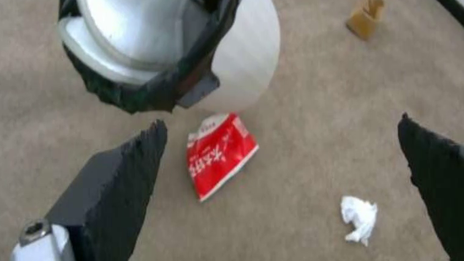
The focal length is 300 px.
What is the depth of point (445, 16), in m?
1.373
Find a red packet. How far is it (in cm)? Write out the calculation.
Location: (223, 145)
Opposite edges: (190, 173), (244, 125)
Size in the image = √((244 - 190)² + (173 - 125)²) = 72 px
True size ≈ 14.6 cm
Distance = focal length · true size / size in the image = 300 · 14.6 / 72 = 60.8 cm
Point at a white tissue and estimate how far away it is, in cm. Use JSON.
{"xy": [360, 212], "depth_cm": 63.4}
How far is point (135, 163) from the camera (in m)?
0.100
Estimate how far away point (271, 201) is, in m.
0.624
